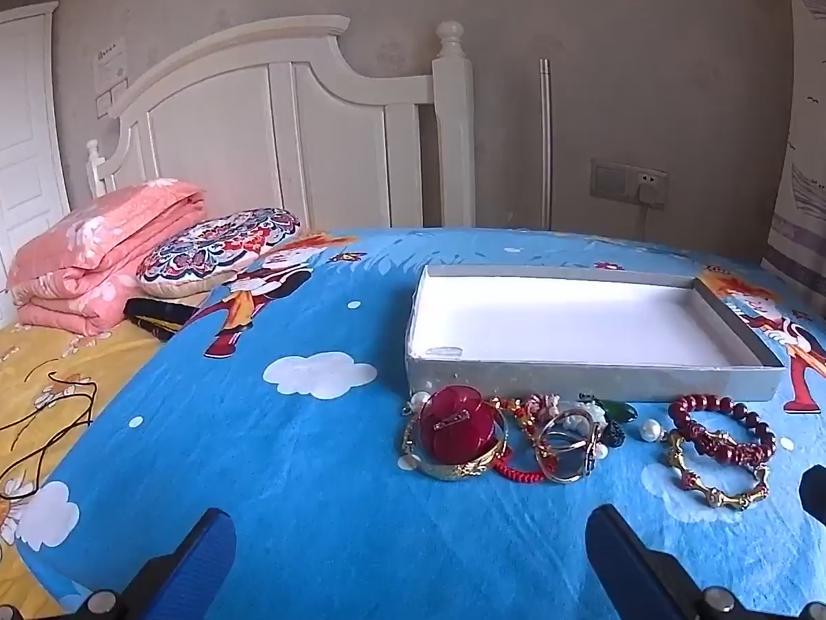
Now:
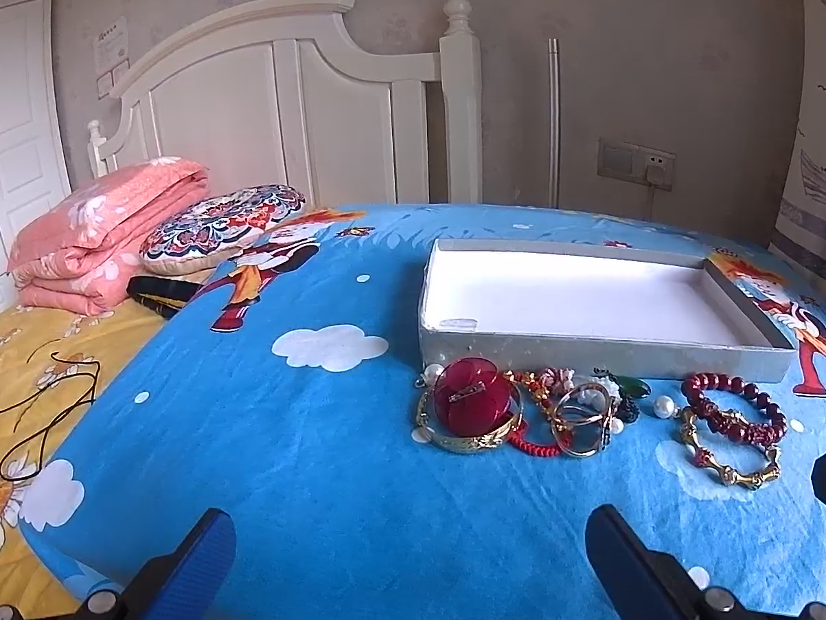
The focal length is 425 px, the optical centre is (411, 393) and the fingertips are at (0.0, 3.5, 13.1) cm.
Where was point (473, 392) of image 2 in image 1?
[457, 420]
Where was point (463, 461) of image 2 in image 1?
[447, 489]
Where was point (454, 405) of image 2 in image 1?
[439, 433]
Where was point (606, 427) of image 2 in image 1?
[590, 453]
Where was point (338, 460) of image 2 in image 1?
[326, 488]
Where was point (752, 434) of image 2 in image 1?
[739, 455]
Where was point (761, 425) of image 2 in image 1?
[749, 445]
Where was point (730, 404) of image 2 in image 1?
[718, 425]
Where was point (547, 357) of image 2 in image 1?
[533, 383]
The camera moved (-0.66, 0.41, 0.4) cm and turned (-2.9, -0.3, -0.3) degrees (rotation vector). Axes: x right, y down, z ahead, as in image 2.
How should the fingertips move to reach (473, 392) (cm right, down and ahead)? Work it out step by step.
Match in image 1: (457, 420)
Lens distortion: small
Without the rotation = (457, 420) rotated by (2.9, 0.3, 0.3) degrees = (459, 399)
Parallax in x = 459 - 473 = -14 px
Pixels from centre = 459 - 411 = 48 px
Depth = (focal length * move right - pixels from centre * move ahead) / parallax = (425 * (-0.66) - 48 * 0.4) / (-14) = (-280.5 - 19.2) / (-14) = -299.7 / (-14) = 21.4 cm
Right of the camera = (x - centre x) * depth / focal length = (473 - 411) * 21.4 / 425 = 3.1 cm
Down from the camera = (y - centre y) * depth / focal length = (392 - 393) * 21.4 / 425 = -0.1 cm
From the fingertips = (right, down, depth) - fingertips = (3.1, -0.1, 21.4) - (0.0, 3.5, 13.1) = (3.1, -3.6, 8.3) cm
Would the fingertips close on that exact spot? no
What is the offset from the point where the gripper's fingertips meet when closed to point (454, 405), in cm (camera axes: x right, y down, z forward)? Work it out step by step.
Match in image 1: (439, 433)
Lens distortion: small
Without the rotation = (439, 433) rotated by (2.9, 0.3, 0.3) degrees = (441, 412)
Parallax in x = 441 - 454 = -13 px
Pixels from centre = 441 - 411 = 30 px
Depth = (focal length * move right - pixels from centre * move ahead) / parallax = (425 * (-0.66) - 30 * 0.4) / (-13) = (-280.5 - 12) / (-13) = -292.5 / (-13) = 22.5 cm
Right of the camera = (x - centre x) * depth / focal length = (454 - 411) * 22.5 / 425 = 2.3 cm
Down from the camera = (y - centre y) * depth / focal length = (405 - 393) * 22.5 / 425 = 0.6 cm
From the fingertips = (right, down, depth) - fingertips = (2.3, 0.6, 22.5) - (0.0, 3.5, 13.1) = (2.3, -2.9, 9.4) cm
Would the fingertips close on that exact spot? no
